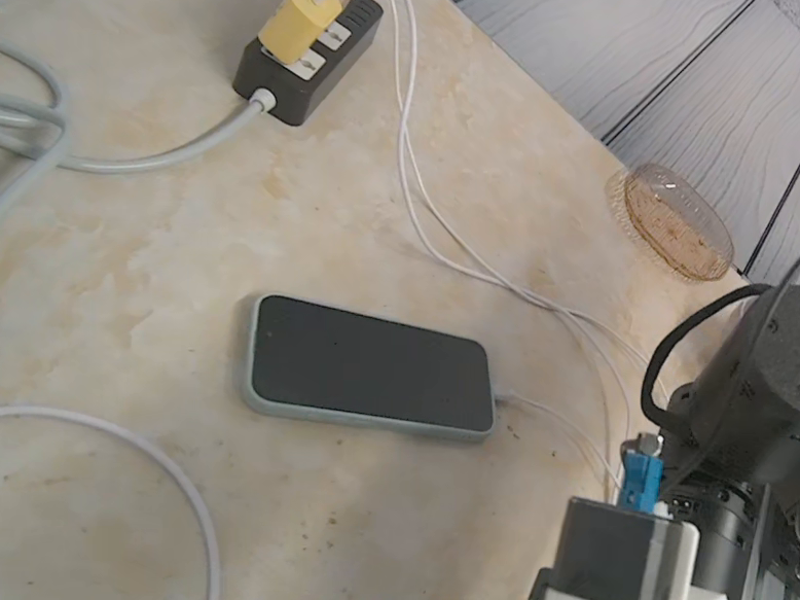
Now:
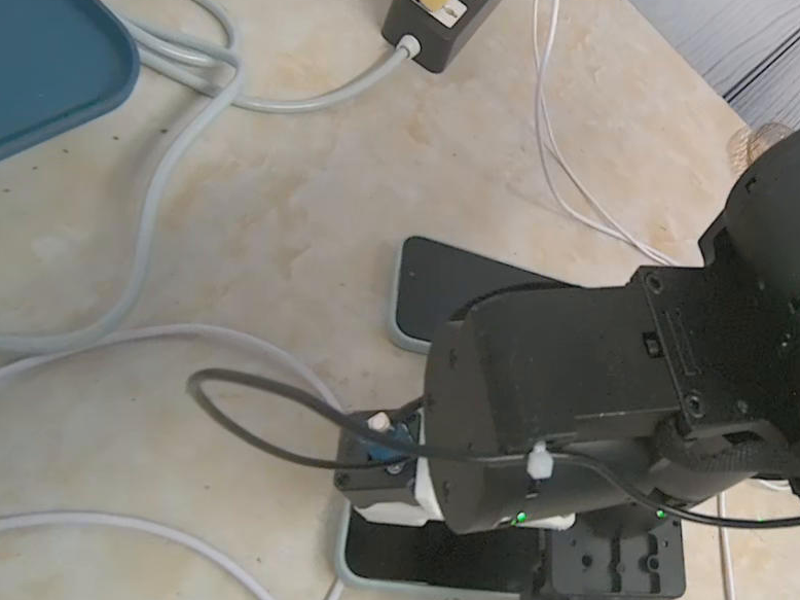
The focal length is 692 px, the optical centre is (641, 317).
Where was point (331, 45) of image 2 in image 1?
[175, 101]
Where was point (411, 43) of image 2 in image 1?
[266, 97]
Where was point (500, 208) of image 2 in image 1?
[368, 260]
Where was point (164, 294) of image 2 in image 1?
out of view
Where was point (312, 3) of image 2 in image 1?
[154, 58]
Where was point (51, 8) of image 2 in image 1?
out of view
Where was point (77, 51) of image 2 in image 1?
out of view
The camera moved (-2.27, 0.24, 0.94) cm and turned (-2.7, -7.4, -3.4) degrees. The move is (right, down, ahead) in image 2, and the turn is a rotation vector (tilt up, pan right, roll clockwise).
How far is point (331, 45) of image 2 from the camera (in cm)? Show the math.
Match in image 1: (175, 101)
Lens distortion: small, but non-square pixels can throw off triangulation
Estimated depth ≈ 45.8 cm
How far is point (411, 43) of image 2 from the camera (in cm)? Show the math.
Match in image 1: (266, 97)
Lens distortion: small, but non-square pixels can throw off triangulation
Estimated depth ≈ 48.2 cm
